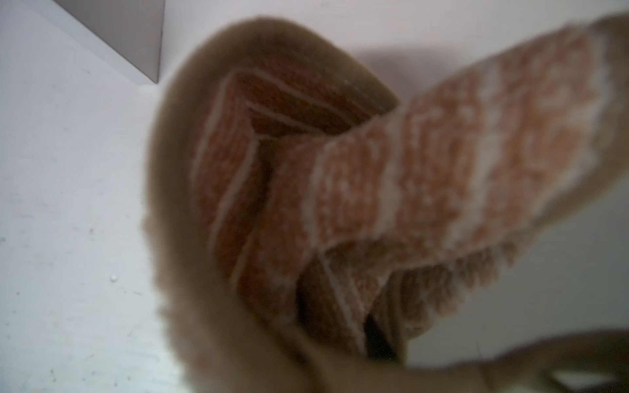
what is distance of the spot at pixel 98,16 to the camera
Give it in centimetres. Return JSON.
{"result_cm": 9.0}
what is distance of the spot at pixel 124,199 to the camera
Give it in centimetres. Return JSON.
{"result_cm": 10.5}
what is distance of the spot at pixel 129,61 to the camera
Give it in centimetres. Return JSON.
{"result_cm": 10.2}
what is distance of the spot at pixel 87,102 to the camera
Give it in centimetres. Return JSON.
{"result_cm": 11.3}
